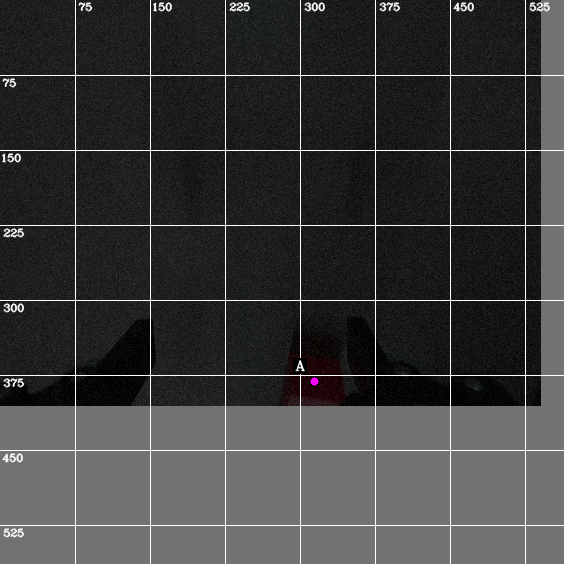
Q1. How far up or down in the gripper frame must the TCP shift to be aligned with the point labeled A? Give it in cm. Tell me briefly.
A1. 5.6 centimeters down.

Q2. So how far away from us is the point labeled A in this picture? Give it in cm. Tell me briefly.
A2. Roughly 20.4 centimeters from the viewpoint.

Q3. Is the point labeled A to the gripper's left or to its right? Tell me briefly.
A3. For the point labeled A, it's right.

